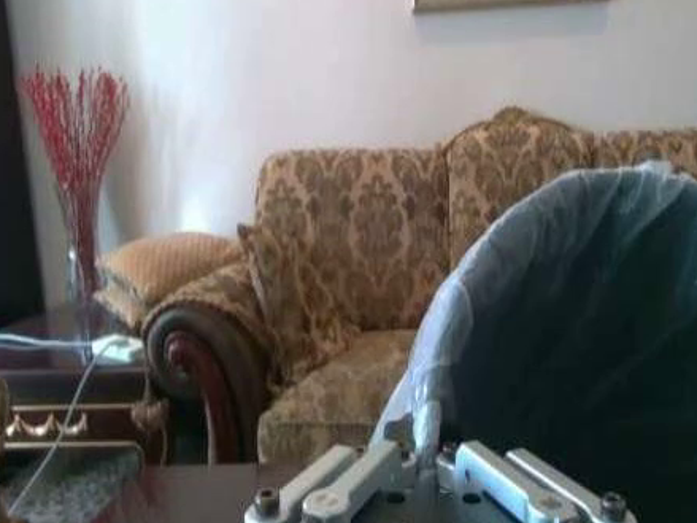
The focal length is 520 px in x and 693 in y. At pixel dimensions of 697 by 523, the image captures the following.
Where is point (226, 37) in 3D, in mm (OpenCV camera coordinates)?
(-523, -730, 2301)

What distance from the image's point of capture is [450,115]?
7.140 feet

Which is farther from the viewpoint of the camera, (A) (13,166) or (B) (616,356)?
(A) (13,166)

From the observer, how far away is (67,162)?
2250 mm

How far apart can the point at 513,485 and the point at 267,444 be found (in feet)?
4.31

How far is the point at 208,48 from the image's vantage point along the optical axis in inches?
91.34

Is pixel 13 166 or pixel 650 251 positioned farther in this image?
pixel 13 166

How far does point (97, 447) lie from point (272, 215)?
2.685 feet

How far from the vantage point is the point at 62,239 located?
8.318 feet

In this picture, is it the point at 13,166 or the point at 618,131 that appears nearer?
the point at 618,131

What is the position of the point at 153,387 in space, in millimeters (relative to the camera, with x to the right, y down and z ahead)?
(-555, 270, 1538)

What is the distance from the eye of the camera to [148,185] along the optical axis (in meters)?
2.44

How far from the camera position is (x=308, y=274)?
1.73 m

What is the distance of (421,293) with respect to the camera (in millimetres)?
1903

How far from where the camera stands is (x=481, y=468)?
0.611 ft

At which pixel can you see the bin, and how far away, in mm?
(675,353), 276 mm

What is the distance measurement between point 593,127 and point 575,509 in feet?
7.20

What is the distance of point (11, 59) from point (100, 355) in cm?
137.3
